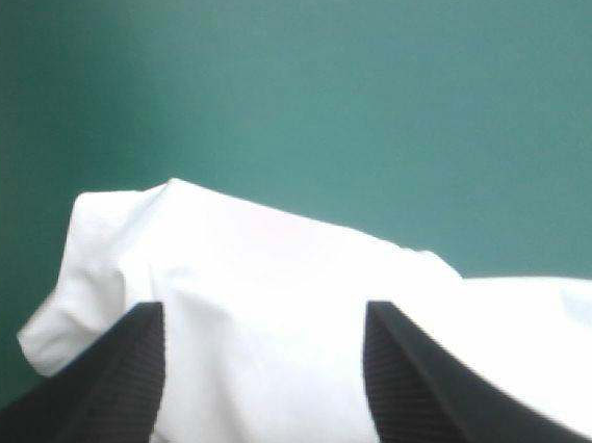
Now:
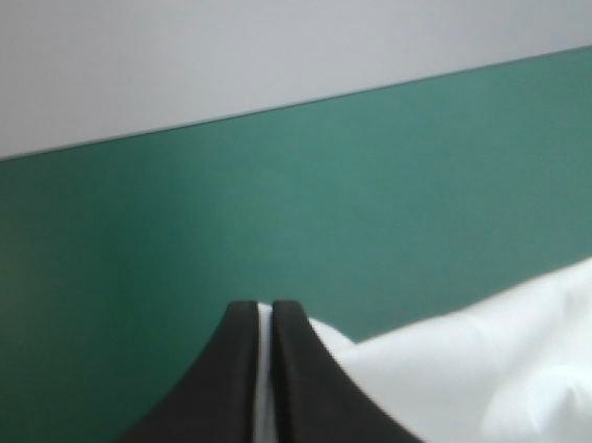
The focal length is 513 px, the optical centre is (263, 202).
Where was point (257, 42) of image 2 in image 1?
out of view
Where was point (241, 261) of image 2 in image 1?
[91, 98]
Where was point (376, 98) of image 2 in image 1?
out of view
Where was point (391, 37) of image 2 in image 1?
out of view
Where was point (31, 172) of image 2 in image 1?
out of view
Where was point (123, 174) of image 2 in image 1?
out of view
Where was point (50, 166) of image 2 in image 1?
out of view
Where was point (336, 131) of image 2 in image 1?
out of view
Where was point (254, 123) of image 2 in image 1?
out of view
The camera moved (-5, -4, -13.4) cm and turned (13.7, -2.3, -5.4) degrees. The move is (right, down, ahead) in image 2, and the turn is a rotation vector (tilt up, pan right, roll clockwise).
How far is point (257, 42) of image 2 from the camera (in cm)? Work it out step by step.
Same point in image 1: out of view, so can't triangulate
Depth ≈ 46.0 cm
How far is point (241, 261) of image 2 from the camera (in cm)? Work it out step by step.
Same point in image 1: (91, 98)
Lens distortion: small
Corrected for the turn = (91, 98) rotated by (-13.7, 2.3, 5.4) degrees = (122, 208)
Parallax in x = 122 − 241 = -119 px
Pixels from centre = 122 − 263 = -141 px
Depth = (focal length × move right − pixels from centre × move ahead) / parallax = (513 × (-5) − (-141) × (-13.4)) / (-119) = (-2565 − 1889.4) / (-119) = -4454.4 / (-119) = 37.4 cm
